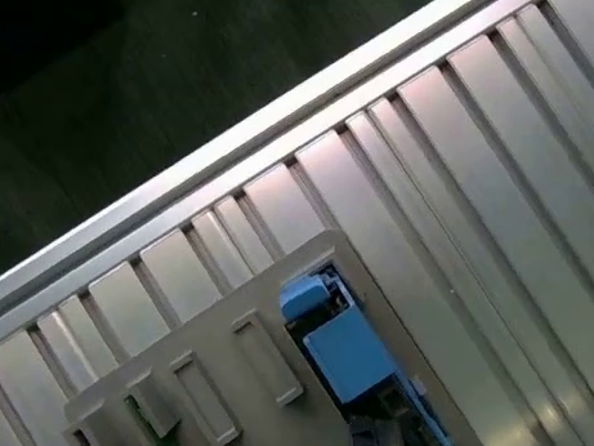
<question>Depth to the disk at pixel <344, 348>, please. [cm]</question>
<answer>16.8 cm</answer>
<question>Depth to pixel <425, 44>, please. [cm]</question>
<answer>33.6 cm</answer>
<question>Depth to pixel <419, 378>, please. [cm]</question>
<answer>31.5 cm</answer>
<question>Depth to pixel <281, 231>, please. [cm]</question>
<answer>33.2 cm</answer>
<question>Depth to pixel <217, 374>, please. [cm]</question>
<answer>32.1 cm</answer>
<question>Depth to pixel <486, 222>, please. [cm]</question>
<answer>32.1 cm</answer>
<question>Guess how far pixel <151, 103> is from the lens. [cm]</question>
<answer>118.6 cm</answer>
